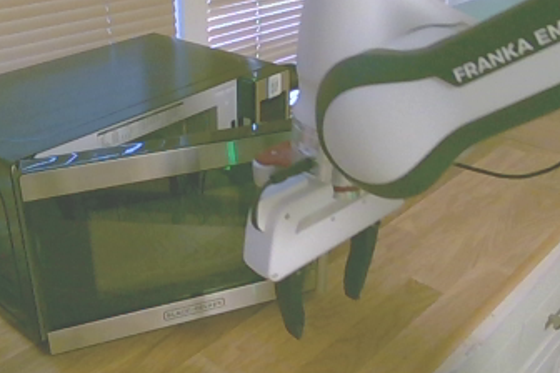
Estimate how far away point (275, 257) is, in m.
0.56
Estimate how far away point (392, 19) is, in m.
0.50
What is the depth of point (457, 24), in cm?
47.6
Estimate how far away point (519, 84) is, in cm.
36.5
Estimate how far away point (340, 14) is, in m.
0.50
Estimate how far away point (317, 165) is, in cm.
55.9
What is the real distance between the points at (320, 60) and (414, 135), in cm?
14.1
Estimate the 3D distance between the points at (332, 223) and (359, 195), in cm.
4.0
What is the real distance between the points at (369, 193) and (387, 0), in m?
0.20
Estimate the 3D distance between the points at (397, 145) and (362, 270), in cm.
30.1
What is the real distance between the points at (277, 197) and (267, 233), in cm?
3.1
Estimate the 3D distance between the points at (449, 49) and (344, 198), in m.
0.24
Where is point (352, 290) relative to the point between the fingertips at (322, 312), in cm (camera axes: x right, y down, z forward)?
3.3, -1.8, 1.8
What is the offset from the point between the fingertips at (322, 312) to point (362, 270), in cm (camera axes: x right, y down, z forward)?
4.1, -4.2, 0.2
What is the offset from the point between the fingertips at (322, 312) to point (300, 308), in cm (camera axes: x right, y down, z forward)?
-2.7, -1.6, -5.1
